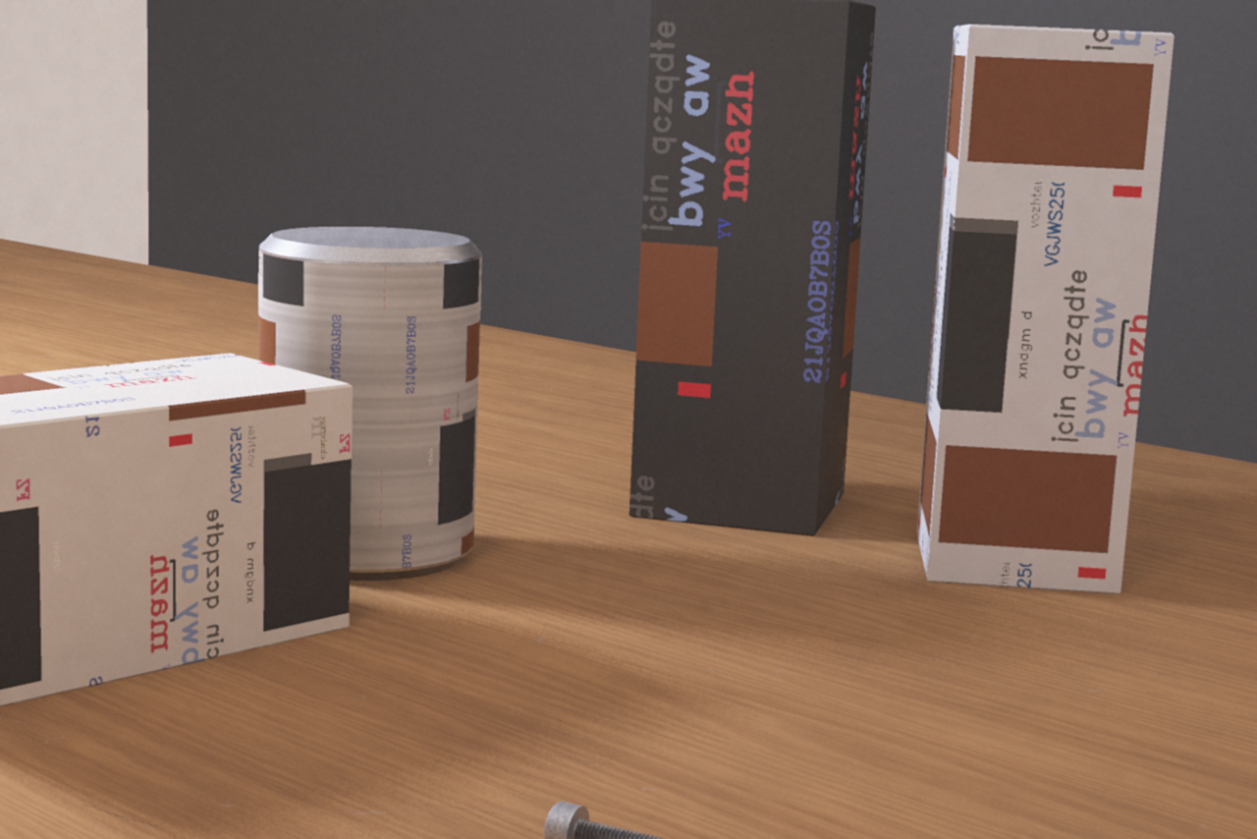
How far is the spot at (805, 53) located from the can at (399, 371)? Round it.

It comes to 19 centimeters.

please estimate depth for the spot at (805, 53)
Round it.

That's 69 centimeters.

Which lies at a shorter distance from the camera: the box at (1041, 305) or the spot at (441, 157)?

It looks like the box at (1041, 305) is nearer.

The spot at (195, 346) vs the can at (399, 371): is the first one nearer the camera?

no

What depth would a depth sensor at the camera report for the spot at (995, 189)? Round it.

Maybe 64 centimeters.

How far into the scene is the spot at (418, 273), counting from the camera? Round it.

62 centimeters.

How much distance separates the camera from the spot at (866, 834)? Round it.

45 centimeters, roughly.

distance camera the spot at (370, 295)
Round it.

Its depth is about 61 centimeters.

